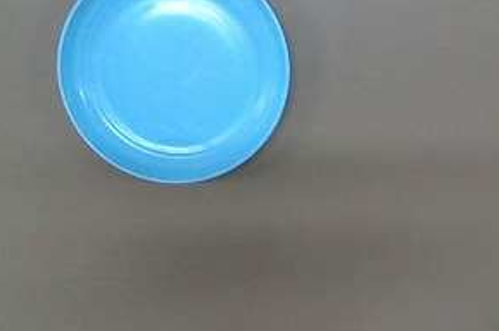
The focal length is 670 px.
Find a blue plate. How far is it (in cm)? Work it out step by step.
Position in the image: (173, 64)
Edge pixels: (59, 68), (289, 68)
Span in pixels = 289 − 59 = 230 px
Physical span ≈ 19.6 cm
Distance = focal length × physical span ÷ span in pixels = 670 × 19.6 ÷ 230 = 57.1 cm
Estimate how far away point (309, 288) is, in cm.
63.7
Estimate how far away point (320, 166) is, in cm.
61.7
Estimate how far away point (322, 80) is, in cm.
60.4
